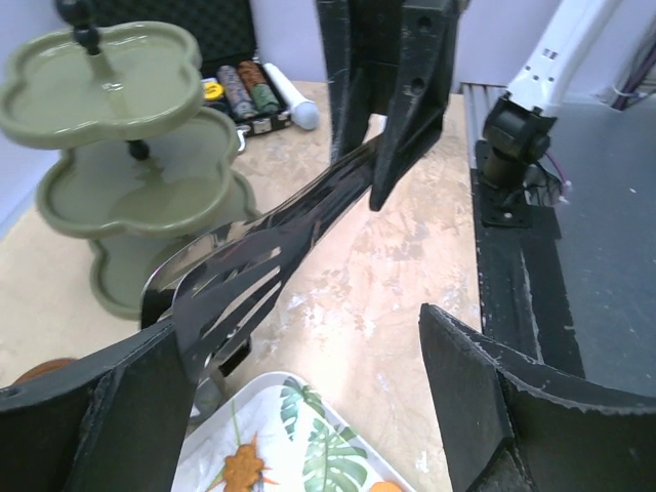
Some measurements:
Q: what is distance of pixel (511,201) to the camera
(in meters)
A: 0.617 meters
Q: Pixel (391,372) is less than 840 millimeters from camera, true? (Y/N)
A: Y
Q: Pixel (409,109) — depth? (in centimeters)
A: 23.4 centimeters
